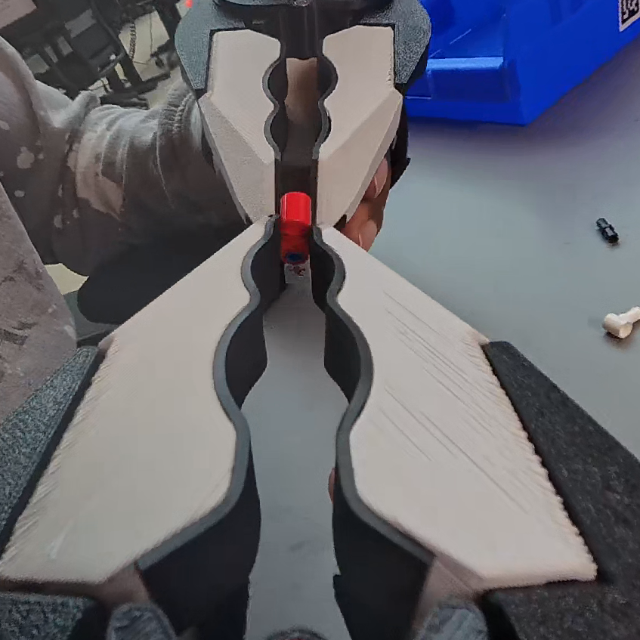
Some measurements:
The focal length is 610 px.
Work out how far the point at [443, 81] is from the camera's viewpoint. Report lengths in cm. 42.1 centimetres
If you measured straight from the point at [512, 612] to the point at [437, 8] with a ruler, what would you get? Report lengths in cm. 60.6 centimetres
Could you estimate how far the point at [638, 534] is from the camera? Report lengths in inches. 2.8 inches
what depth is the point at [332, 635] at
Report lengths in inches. 7.8 inches
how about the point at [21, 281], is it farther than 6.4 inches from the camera yes
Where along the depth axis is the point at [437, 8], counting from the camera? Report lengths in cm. 56.7 centimetres
